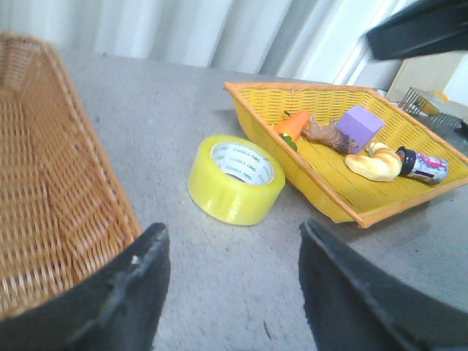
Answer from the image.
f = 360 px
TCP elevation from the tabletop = 19.5 cm
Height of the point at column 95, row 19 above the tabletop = 3.1 cm
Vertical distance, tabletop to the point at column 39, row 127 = 2.8 cm
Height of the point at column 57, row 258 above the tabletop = 1.6 cm
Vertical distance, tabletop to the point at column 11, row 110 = 1.5 cm
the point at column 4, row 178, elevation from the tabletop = 1.5 cm
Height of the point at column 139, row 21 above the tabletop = 4.3 cm
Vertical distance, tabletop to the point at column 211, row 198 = 2.1 cm
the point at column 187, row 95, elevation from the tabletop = 0.0 cm
